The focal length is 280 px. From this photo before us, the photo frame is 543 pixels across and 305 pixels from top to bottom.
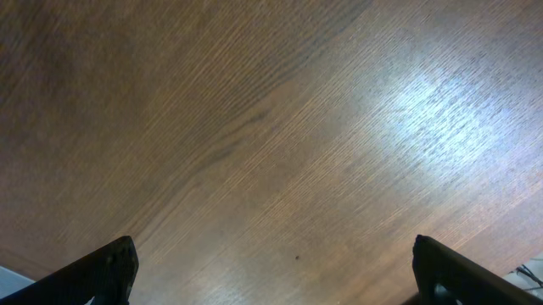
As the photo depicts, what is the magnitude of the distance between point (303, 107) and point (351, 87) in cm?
4.7

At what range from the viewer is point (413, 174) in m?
0.289

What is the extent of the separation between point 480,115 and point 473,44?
7.0 centimetres

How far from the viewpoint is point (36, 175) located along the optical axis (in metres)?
0.260

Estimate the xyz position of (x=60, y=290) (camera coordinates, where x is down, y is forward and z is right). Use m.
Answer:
(0.033, 0.065, -0.050)

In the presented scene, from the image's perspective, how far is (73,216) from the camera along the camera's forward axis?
10.97 inches

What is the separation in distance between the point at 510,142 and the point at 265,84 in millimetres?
261

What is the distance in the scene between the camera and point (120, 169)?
0.263 metres

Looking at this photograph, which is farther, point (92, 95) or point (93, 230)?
point (93, 230)

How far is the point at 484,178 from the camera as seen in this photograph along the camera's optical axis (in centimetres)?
29.6

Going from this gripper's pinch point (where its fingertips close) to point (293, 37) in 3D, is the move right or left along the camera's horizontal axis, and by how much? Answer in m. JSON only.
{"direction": "right", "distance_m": 0.021}

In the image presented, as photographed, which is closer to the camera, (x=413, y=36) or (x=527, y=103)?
(x=413, y=36)

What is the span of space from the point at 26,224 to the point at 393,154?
380 millimetres

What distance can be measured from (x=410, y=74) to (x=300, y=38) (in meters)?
0.105

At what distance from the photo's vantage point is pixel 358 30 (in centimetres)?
23.0

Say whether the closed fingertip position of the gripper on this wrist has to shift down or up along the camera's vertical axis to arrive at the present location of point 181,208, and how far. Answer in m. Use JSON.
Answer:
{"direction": "down", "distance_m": 0.025}

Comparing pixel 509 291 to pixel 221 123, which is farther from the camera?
pixel 221 123

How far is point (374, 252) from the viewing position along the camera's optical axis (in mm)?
327

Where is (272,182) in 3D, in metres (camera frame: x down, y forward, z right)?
(0.032, 0.280, 0.004)

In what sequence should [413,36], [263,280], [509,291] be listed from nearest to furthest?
[509,291]
[413,36]
[263,280]

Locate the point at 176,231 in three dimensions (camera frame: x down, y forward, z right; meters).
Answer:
(0.086, 0.294, -0.099)

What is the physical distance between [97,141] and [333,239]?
26.4 cm

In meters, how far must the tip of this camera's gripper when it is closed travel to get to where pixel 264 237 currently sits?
0.220

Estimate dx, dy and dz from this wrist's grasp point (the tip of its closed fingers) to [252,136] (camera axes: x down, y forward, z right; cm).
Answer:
(-4.9, 16.5, -1.5)

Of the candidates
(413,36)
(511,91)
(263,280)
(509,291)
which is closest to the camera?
(509,291)

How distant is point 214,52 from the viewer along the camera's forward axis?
0.229 m

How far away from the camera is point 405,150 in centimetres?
27.7
